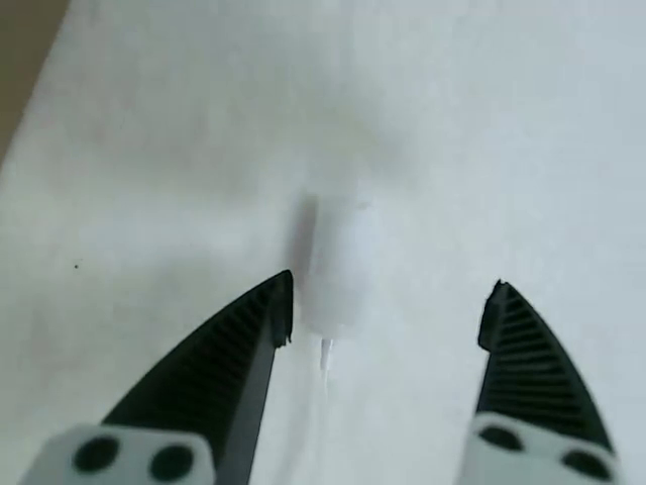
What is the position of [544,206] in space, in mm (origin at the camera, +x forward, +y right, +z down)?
(184, 87, -15)

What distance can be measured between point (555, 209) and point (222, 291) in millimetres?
136

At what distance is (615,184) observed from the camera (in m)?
0.187

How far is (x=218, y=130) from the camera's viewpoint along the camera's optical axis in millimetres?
156

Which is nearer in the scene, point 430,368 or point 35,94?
point 35,94

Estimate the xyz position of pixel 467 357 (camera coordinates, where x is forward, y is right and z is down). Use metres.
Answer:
(0.192, 0.058, 0.048)

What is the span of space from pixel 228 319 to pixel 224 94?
0.082m

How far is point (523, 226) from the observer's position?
185 millimetres

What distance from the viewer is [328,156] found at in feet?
0.540

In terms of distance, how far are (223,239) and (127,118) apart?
0.051m

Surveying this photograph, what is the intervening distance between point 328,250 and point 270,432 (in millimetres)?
79

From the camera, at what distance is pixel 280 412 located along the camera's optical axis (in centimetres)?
18.3

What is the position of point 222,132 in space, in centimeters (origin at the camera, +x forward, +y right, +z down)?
(15.6, -3.7, -3.8)

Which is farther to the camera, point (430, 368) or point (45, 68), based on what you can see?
point (430, 368)

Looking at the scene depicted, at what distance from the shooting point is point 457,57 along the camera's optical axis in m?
0.166

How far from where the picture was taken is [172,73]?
149mm

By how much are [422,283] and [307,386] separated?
0.062m

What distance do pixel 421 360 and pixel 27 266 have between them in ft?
0.493

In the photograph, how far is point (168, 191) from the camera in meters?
0.156

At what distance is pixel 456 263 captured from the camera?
0.183 meters
